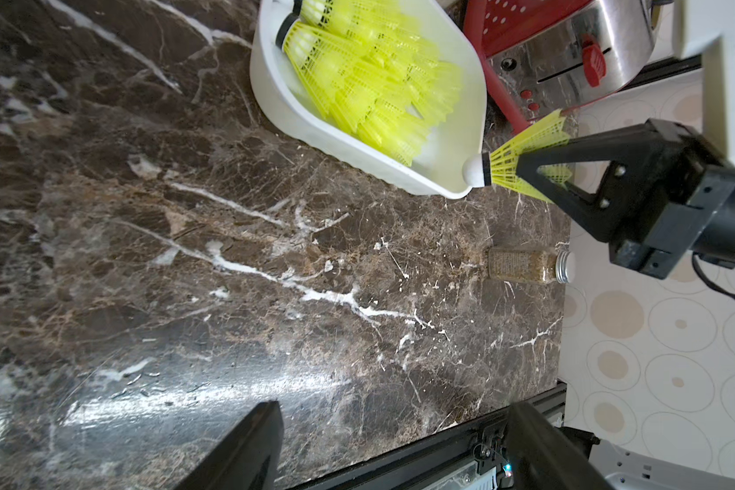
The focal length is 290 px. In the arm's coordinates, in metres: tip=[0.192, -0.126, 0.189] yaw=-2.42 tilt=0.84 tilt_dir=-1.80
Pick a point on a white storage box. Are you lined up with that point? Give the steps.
White storage box: at (459, 127)
Going straight down, the gripper lands at: (235, 313)
Offset right in the picture ≈ 0.243 m
Offset up in the picture ≈ 0.183 m
Picture right, in the arm's axes = (cos(yaw), sin(yaw)) = (cos(-2.42), sin(-2.42)) = (-0.751, -0.661)
Picture up, in the arm's axes = (-sin(yaw), cos(yaw)) = (0.661, -0.751)
Move = offset right × picture right + offset up × picture up = 0.243 × (-0.751, -0.661) + 0.183 × (0.661, -0.751) = (-0.062, -0.298) m
New position = tip + move = (0.192, -0.126) + (-0.062, -0.298) = (0.130, -0.424) m
Length of the move = √((-0.062)² + (-0.298)²) = 0.304 m
Lined up (within 0.02 m)? 0.304 ≥ 0.02, so no
